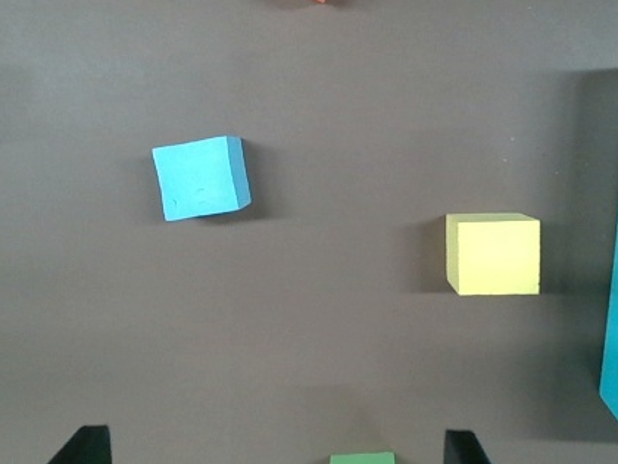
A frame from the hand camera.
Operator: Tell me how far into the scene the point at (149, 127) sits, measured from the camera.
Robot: 0.509 m.
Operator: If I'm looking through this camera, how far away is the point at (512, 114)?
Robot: 0.485 m.
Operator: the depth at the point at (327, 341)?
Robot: 0.525 m.
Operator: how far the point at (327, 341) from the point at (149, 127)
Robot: 0.251 m.
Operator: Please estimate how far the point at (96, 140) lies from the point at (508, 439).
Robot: 0.468 m.
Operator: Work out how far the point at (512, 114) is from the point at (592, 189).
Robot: 0.096 m.
